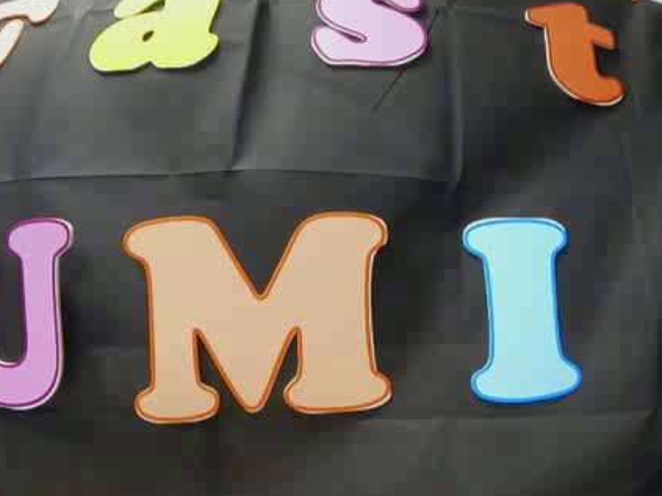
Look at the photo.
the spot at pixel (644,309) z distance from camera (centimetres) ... 64.6
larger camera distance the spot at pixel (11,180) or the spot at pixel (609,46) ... spot at pixel (609,46)
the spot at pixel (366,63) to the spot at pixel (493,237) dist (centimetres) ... 38.4
